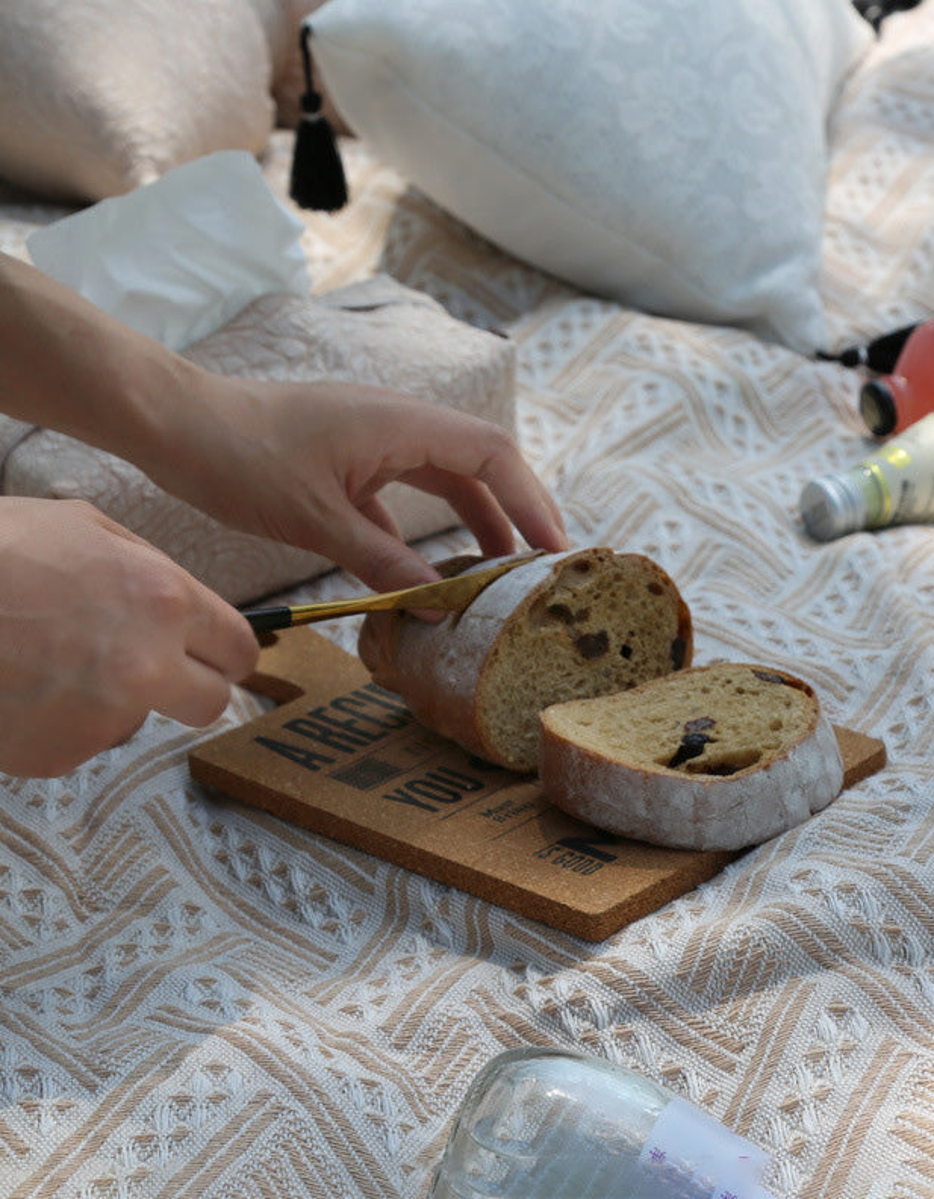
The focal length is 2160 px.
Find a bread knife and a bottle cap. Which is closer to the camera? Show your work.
Bread knife: pixel (397, 598), depth ~ 95.3 cm
Bottle cap: pixel (833, 506), depth ~ 112.3 cm
Comparison: 95.3 < 112.3
Answer: bread knife
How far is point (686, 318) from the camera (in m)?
1.365
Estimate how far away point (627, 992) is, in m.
0.801
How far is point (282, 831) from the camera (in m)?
0.934
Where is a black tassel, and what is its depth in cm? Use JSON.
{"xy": [315, 149], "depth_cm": 131.8}
